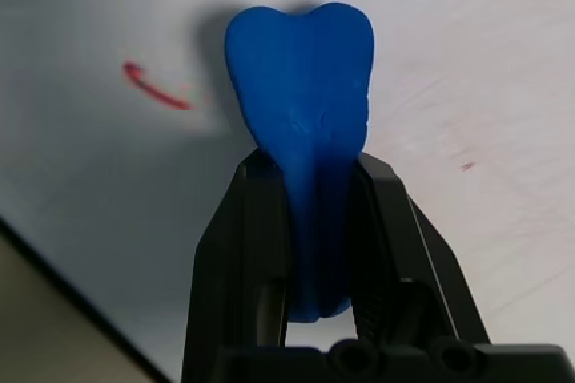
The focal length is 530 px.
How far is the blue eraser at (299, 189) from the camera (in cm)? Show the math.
Real size ≈ 6.8 cm
Edges: (299, 15), (299, 321)
Size in pixels = 321 − 15 = 306 px
Distance = focal length × real size / size in pixels = 530 × 6.8 / 306 = 11.8 cm
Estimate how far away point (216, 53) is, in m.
0.136
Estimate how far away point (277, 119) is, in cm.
11.3
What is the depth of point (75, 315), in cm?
15.0
